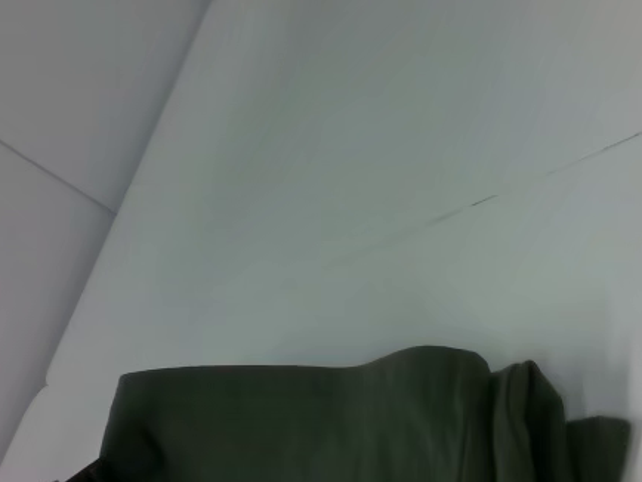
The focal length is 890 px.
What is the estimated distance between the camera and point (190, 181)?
0.882 metres

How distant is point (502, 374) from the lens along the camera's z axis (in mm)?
371

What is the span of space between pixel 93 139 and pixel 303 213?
1.647 ft

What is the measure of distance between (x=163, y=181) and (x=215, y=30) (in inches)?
9.79

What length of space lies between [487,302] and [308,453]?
11.7 centimetres

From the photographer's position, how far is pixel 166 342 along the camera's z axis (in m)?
0.718

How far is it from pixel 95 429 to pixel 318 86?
1.105ft

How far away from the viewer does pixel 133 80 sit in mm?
1101

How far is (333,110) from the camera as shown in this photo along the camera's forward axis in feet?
2.254

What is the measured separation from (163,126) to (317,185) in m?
0.477

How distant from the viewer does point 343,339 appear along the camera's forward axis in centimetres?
50.1

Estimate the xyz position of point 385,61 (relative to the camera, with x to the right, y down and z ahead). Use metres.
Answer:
(0.047, -0.132, 0.662)

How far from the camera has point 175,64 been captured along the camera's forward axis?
1141mm

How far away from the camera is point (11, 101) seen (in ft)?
3.275

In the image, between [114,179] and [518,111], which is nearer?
[518,111]

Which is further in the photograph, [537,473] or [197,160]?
[197,160]

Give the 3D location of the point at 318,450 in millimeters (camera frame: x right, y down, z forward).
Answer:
(-1, 103, 440)

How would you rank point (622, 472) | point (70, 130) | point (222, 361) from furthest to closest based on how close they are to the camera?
point (70, 130), point (222, 361), point (622, 472)

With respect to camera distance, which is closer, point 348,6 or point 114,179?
point 348,6

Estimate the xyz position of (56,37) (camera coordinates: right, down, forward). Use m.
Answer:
(-0.304, -0.235, 1.049)

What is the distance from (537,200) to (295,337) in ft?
0.604

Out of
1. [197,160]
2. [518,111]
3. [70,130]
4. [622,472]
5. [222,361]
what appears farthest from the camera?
[70,130]

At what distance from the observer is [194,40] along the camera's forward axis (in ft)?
3.792
